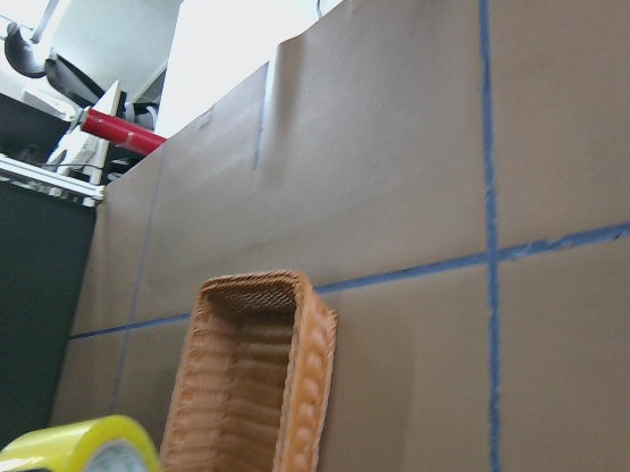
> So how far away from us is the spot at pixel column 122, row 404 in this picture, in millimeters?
Approximately 962 mm.
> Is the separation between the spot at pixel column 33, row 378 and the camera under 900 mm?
No.
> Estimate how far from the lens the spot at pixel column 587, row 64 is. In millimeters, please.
Approximately 406 mm.
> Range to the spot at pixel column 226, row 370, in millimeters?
Approximately 679 mm.
